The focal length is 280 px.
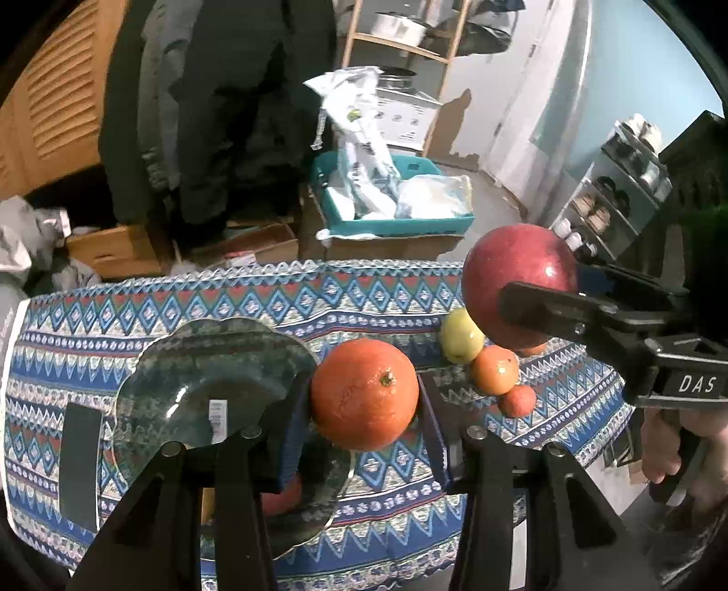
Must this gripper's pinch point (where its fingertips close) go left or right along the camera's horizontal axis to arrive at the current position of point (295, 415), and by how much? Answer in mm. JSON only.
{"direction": "left", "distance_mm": 23}

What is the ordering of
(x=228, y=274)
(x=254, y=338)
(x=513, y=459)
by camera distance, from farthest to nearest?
1. (x=228, y=274)
2. (x=254, y=338)
3. (x=513, y=459)

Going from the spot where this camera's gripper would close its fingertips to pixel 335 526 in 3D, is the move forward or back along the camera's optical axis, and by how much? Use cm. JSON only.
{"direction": "forward", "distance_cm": 7.9}

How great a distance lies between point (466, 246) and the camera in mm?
1176

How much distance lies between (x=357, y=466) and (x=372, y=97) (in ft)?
2.245

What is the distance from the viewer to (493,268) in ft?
0.380

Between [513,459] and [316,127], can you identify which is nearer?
[513,459]

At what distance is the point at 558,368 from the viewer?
39.9 cm

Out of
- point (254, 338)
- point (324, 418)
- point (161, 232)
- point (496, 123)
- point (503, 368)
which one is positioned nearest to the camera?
point (324, 418)

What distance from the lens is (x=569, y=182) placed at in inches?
44.38

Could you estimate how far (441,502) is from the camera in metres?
0.230

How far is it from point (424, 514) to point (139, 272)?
0.913 metres

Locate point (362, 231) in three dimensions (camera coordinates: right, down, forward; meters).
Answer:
(0.001, -0.145, 0.525)

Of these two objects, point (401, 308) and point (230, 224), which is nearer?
point (401, 308)

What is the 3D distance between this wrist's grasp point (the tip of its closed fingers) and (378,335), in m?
0.210

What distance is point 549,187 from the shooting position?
1.238 metres

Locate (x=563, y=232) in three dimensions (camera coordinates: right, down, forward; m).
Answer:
(0.980, -0.356, 1.061)

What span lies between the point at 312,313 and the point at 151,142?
1.475 feet

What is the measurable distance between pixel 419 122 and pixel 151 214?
2.581 ft

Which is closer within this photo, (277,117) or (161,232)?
(277,117)

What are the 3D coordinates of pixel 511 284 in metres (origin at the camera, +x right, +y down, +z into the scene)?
(0.063, -0.009, 0.105)

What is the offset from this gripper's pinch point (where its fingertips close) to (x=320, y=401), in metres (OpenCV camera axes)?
(-0.015, 0.001, -0.032)

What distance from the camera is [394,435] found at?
9.5 cm

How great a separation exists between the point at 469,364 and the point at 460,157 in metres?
1.817

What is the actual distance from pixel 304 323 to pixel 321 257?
11.87 inches

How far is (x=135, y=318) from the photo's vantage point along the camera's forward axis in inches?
10.88

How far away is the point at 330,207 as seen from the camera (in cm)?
52.1
